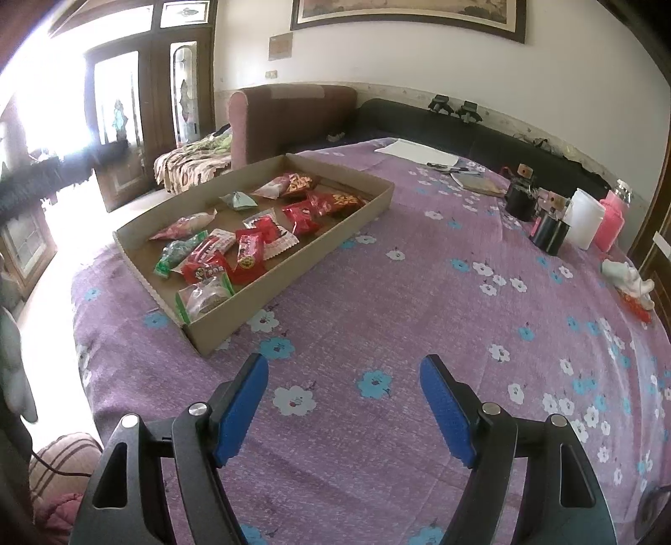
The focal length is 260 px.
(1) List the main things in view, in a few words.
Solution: Table with flowered cloth, cardboard tray, snack packets, bottles, papers, sofa, doors, framed picture, gripper.
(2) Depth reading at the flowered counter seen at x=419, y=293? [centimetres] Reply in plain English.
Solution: The flowered counter seen at x=419, y=293 sits 22.4 centimetres from the camera.
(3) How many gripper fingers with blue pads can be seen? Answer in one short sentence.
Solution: There are two gripper fingers with blue pads.
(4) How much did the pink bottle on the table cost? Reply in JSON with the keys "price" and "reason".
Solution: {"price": null, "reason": "The photo doesn't show what the bottle cost."}
